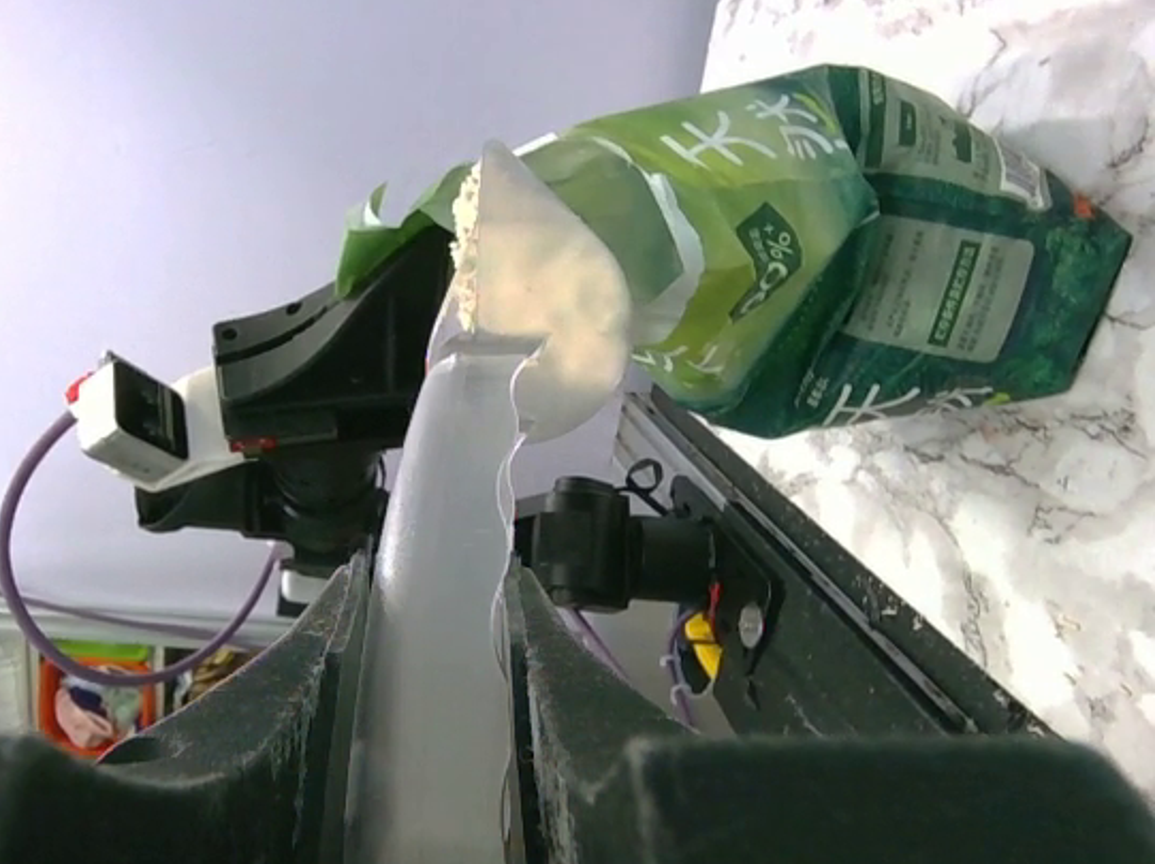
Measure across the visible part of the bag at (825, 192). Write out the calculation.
True size ≈ 13.7 cm
Edges: (807, 68), (859, 421)
Apparent size = √((859 − 807)² + (421 − 68)²) = 357 px
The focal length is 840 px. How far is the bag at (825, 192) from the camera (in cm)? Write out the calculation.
Distance from the camera = focal length × true size / apparent size = 840 × 13.7 / 357 = 32.2 cm
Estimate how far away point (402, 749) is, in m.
0.110
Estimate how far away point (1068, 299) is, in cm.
29.9
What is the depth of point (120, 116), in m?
0.739
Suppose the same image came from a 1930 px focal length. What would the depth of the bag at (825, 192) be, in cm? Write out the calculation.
Distance from the camera = focal length × true size / apparent size = 1930 × 13.7 / 357 = 74.1 cm
